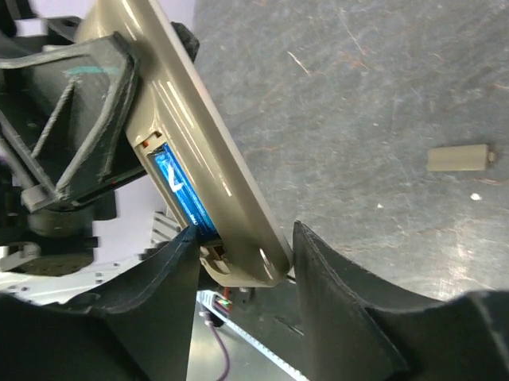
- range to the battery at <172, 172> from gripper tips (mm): 40
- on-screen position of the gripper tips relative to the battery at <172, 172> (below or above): below
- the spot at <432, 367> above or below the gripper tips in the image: below
